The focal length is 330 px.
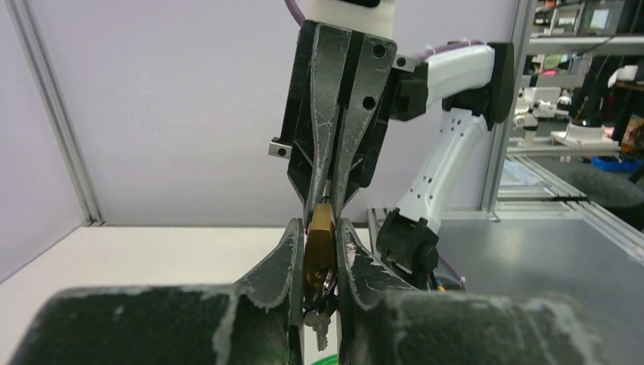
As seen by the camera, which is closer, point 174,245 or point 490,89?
point 490,89

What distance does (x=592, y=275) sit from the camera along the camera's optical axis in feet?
1.94

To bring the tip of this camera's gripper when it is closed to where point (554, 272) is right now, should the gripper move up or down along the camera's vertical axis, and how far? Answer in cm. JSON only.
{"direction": "down", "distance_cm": 14.5}

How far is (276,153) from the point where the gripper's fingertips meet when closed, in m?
0.10

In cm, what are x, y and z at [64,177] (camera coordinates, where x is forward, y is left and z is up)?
(78.3, 63.2, 1.5)

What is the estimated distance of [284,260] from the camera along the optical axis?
0.09 meters

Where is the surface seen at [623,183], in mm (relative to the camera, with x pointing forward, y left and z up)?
(1206, -1098, 0)

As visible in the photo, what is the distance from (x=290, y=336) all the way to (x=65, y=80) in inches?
36.48

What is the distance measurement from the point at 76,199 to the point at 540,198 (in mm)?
1198

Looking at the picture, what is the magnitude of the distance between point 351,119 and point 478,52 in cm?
34.6

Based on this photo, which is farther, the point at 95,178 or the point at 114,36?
the point at 95,178

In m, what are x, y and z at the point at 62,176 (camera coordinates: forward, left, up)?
(0.776, 0.632, 0.018)

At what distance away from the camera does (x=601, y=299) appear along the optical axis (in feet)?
1.76

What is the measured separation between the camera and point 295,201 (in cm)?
83.6

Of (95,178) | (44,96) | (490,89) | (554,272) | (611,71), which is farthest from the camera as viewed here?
(611,71)

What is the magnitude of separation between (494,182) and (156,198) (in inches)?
33.26

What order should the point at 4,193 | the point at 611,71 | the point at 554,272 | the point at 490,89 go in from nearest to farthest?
the point at 490,89 → the point at 554,272 → the point at 4,193 → the point at 611,71

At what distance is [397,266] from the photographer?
0.50 metres

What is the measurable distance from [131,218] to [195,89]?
0.41 m

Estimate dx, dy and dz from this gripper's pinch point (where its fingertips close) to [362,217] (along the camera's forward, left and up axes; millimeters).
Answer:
(696, -93, -67)

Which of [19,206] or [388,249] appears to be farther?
[19,206]

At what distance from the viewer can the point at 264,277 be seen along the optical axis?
0.271 ft

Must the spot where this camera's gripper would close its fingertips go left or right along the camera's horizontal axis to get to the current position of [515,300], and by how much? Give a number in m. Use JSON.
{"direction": "right", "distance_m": 0.022}

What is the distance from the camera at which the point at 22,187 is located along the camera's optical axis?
679 millimetres

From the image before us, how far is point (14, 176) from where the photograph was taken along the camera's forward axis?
0.66 metres

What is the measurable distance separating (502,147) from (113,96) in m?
0.90

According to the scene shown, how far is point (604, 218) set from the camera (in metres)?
0.77
